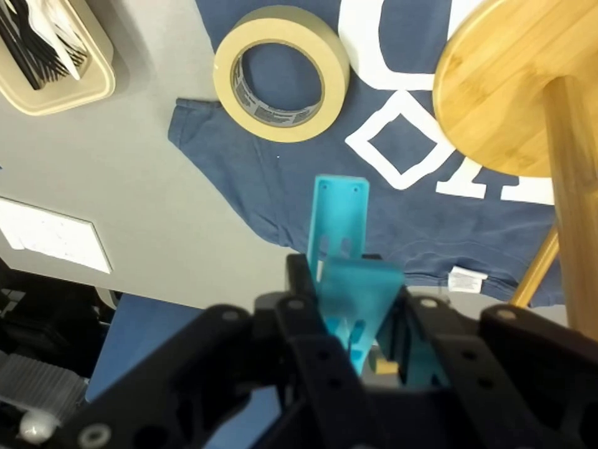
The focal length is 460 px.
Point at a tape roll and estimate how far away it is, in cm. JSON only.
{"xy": [277, 28], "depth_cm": 34.6}
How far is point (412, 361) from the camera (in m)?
0.117
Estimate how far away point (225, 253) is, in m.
0.652
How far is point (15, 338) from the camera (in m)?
2.287
